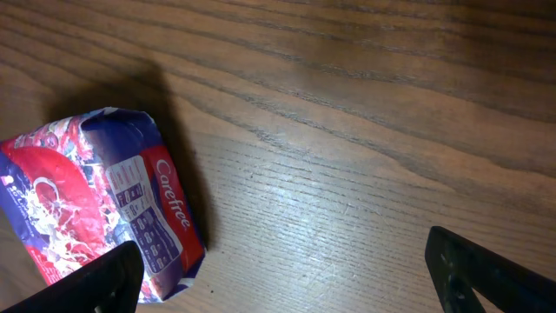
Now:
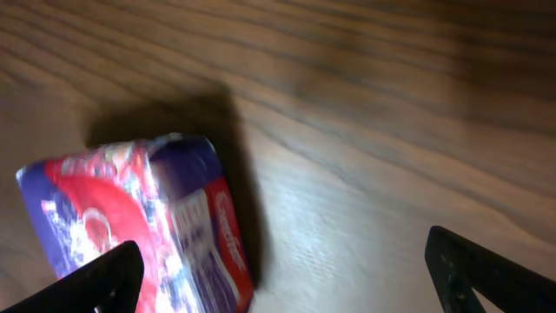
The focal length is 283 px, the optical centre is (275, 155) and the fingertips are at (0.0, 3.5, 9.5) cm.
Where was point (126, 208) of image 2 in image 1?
[69, 173]
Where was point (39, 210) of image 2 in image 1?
[2, 186]
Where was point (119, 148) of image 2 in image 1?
[60, 121]
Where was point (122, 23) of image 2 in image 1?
[64, 14]
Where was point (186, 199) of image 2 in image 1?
[122, 163]
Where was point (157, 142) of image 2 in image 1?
[91, 113]
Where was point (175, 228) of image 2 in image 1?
[111, 187]
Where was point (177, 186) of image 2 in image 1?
[112, 151]
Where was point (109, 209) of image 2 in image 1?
[55, 175]
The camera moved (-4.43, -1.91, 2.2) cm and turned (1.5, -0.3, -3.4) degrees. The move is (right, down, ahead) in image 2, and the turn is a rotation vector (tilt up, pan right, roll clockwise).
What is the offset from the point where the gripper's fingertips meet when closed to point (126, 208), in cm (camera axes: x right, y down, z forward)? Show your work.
Match in image 1: (69, 173)
Lens distortion: small
With the camera's turn undone = (69, 173) rotated by (-1.5, 0.3, 3.4) degrees = (70, 168)
Parallax in x = 70 − 126 = -56 px
Pixels from centre = 70 − 275 = -205 px
Depth = (focal length × move right − pixels from centre × move ahead) / parallax = (283 × (-4.43) − (-205) × 2.2) / (-56) = (-1253.69 − (-451)) / (-56) = -802.69 / (-56) = 14.3 cm
Right of the camera = (x − centre x) × depth / focal length = (126 − 275) × 14.3 / 283 = -7.5 cm
Down from the camera = (y − centre y) × depth / focal length = (208 − 155) × 14.3 / 283 = 2.7 cm
Offset = (right, down, depth) − fingertips = (-7.5, 2.7, 14.3) − (0.0, 3.5, 9.5) = (-7.5, -0.8, 4.8) cm
Between the fingers? no
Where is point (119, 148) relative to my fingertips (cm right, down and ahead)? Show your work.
Match in image 1: (60, 121)
Lens distortion: small
With the camera's turn undone = (60, 121) rotated by (-1.5, 0.3, 3.4) degrees = (65, 116)
Parallax in x = 65 − 119 = -54 px
Pixels from centre = 65 − 275 = -210 px
Depth = (focal length × move right − pixels from centre × move ahead) / parallax = (283 × (-4.43) − (-210) × 2.2) / (-54) = (-1253.69 − (-462)) / (-54) = -791.69 / (-54) = 14.7 cm
Right of the camera = (x − centre x) × depth / focal length = (119 − 275) × 14.7 / 283 = -8.1 cm
Down from the camera = (y − centre y) × depth / focal length = (148 − 155) × 14.7 / 283 = -0.4 cm
Offset = (right, down, depth) − fingertips = (-8.1, -0.4, 14.7) − (0.0, 3.5, 9.5) = (-8.1, -3.9, 5.2) cm
Between the fingers? no
